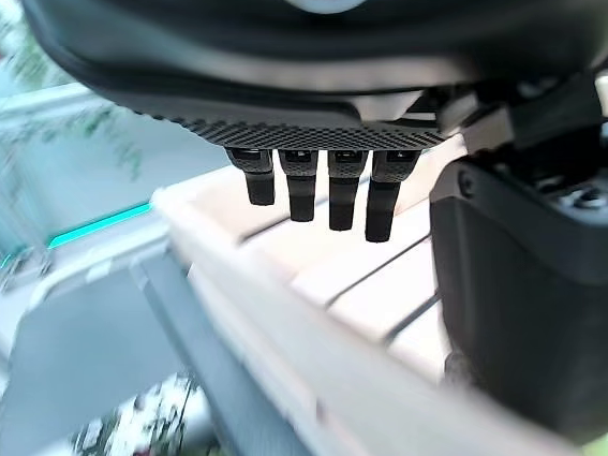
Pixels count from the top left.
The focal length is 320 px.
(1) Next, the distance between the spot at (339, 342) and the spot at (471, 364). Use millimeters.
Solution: 40
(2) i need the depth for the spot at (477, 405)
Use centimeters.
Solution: 7.2
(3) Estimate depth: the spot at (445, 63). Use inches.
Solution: 1.9
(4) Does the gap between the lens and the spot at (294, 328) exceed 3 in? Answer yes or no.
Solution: Yes
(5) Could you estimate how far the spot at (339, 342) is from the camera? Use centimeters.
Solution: 10.2
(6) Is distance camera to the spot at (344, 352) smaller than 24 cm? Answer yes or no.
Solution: Yes
